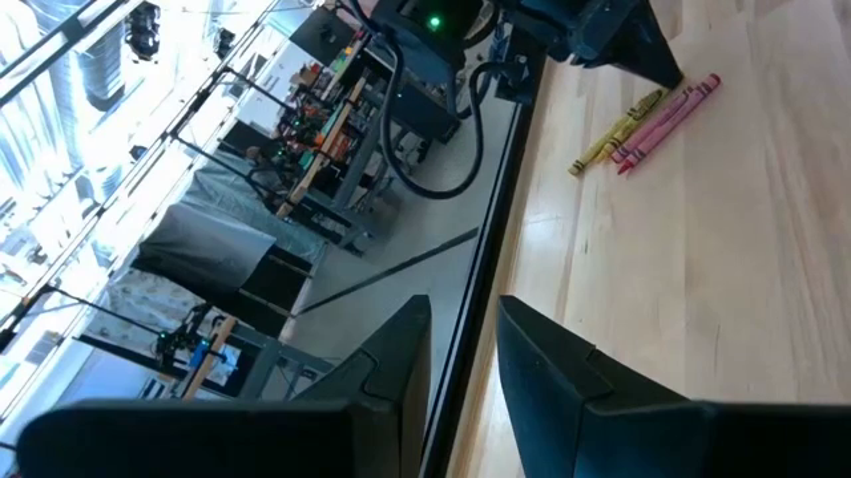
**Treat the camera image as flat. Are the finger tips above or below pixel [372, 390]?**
Above.

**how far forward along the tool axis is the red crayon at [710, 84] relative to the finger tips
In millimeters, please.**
232 millimeters.

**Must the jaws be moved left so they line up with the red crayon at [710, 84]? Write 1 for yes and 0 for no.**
0

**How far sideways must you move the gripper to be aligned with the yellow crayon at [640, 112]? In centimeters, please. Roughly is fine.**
16 centimeters to the right.

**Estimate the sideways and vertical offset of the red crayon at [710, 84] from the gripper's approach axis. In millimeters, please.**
192 millimeters to the right and 58 millimeters up.

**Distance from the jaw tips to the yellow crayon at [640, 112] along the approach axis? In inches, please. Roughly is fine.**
11 inches.

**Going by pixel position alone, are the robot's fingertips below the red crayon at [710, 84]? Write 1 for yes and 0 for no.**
1.

